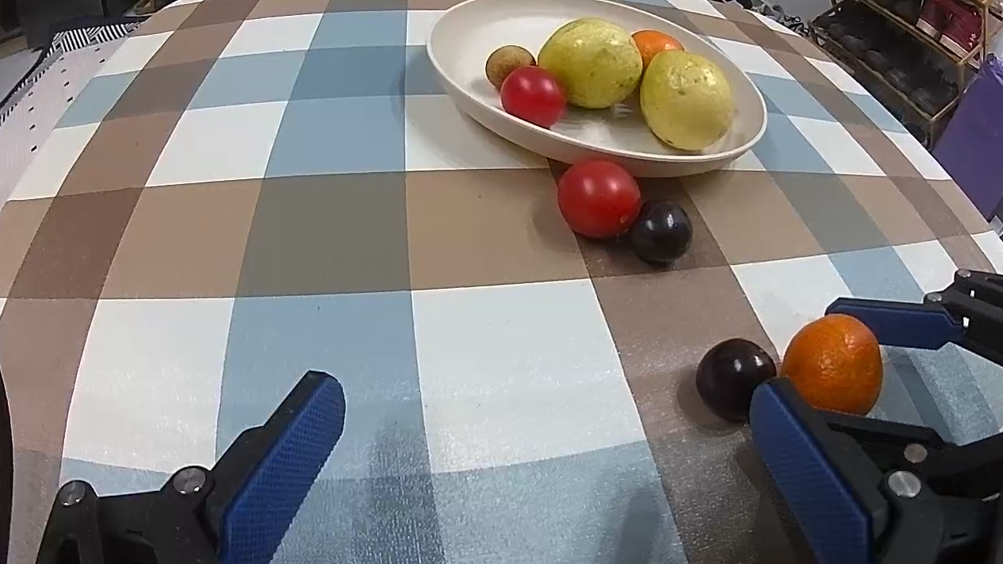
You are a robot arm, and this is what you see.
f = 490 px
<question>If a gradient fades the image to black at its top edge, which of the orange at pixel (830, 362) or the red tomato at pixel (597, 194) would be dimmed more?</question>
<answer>the red tomato</answer>
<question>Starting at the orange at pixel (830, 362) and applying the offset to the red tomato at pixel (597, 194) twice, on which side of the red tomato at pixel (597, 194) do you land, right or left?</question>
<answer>left</answer>
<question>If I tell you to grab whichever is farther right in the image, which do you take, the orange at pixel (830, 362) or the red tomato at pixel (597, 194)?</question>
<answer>the orange</answer>
